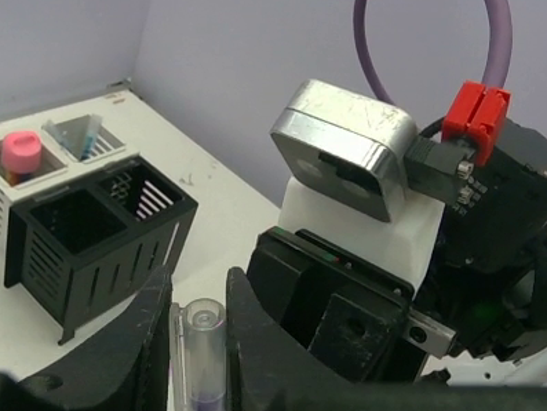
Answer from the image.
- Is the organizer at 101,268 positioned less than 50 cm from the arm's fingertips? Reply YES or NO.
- YES
